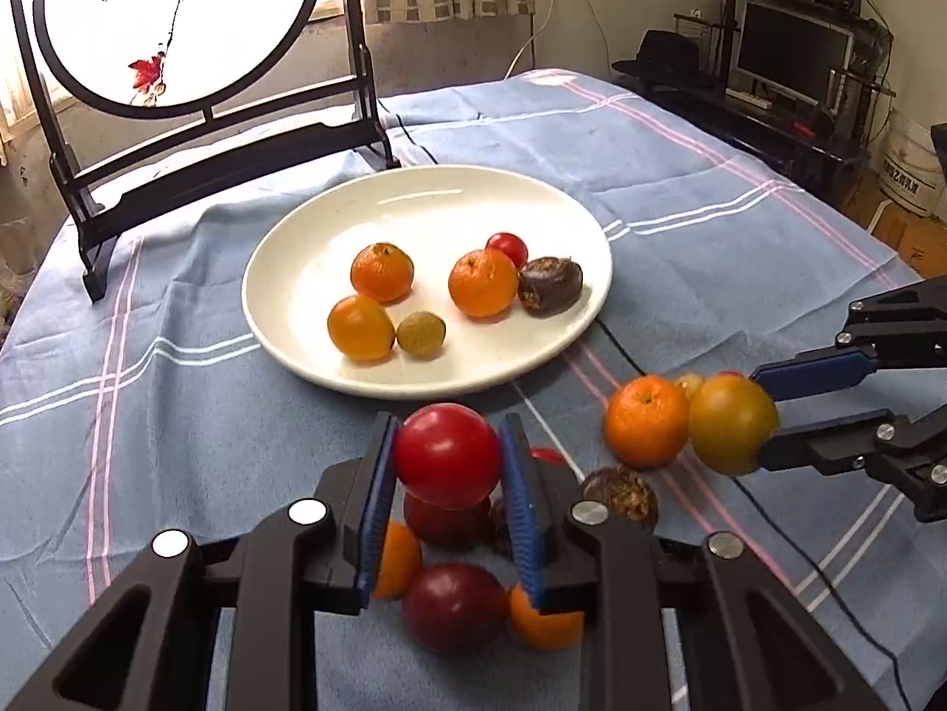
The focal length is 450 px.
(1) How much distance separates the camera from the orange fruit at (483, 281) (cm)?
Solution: The camera is 27.0 cm from the orange fruit at (483, 281).
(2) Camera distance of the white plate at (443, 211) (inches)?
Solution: 15.3 in, roughly.
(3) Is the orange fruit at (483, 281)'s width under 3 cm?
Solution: No
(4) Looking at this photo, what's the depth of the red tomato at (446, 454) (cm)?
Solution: 10.2 cm or so.
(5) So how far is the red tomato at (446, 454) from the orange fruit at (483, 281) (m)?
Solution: Straight line: 0.177 m.
